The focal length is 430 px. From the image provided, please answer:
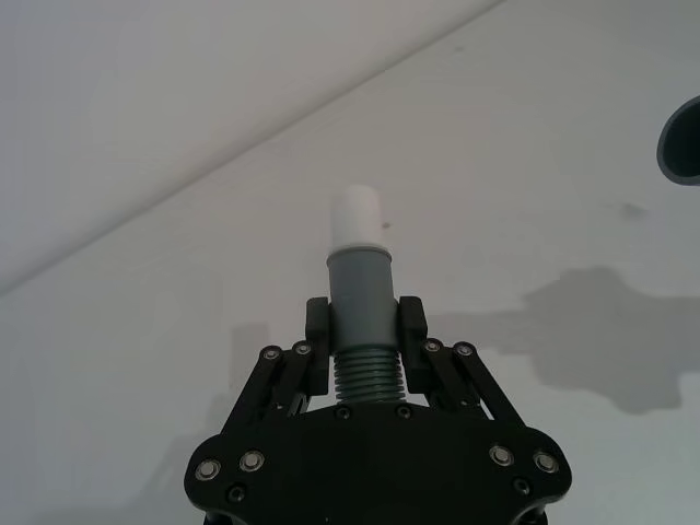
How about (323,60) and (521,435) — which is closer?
(521,435)

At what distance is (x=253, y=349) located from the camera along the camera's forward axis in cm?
25.2

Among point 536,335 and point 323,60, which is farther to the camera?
point 323,60

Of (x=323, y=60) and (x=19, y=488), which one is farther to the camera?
(x=323, y=60)

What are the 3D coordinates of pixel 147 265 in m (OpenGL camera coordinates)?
(-0.135, -0.001, -0.286)

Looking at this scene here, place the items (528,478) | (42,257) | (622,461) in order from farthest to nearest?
(42,257), (622,461), (528,478)

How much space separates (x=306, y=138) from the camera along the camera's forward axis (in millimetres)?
354

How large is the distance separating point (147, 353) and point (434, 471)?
20.9 cm

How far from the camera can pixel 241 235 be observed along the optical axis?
0.981 ft

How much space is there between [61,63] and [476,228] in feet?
0.856

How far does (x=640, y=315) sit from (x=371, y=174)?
0.640 ft

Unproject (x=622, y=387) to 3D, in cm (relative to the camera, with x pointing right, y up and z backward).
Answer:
(14.3, -6.5, -22.3)

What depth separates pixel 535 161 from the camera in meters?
0.312

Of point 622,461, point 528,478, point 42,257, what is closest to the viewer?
point 528,478

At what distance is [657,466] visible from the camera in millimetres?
206

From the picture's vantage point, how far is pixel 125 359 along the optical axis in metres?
0.250

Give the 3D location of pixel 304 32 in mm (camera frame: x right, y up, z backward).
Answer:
(-33, 173, -319)

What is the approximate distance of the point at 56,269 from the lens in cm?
28.9

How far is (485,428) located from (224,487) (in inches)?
2.45

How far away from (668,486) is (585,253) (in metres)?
0.128

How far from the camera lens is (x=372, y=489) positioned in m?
0.088

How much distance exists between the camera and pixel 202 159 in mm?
329

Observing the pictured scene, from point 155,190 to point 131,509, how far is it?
0.209m
